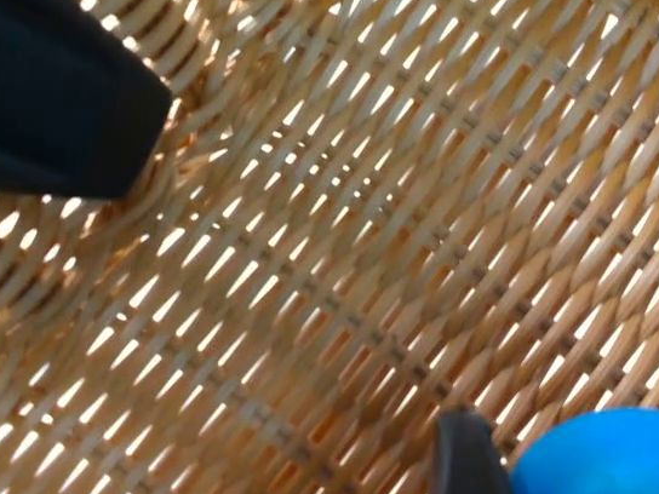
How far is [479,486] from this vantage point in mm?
90

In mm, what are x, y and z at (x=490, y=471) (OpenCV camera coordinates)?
(20, 29, 94)

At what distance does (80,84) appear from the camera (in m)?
0.106

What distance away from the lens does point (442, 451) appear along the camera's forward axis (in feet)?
0.330

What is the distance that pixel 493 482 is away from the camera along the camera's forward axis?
0.091 m

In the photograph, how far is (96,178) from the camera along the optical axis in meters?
0.123

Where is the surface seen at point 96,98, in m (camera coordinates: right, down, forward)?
(-0.034, -0.022, 0.109)

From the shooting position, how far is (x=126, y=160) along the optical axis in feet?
0.418

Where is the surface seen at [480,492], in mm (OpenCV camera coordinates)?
(18, 29, 88)

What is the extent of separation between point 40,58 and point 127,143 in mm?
27

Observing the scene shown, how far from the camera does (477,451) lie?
0.327ft

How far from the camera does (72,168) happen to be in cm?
11.8

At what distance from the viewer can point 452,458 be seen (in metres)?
0.097
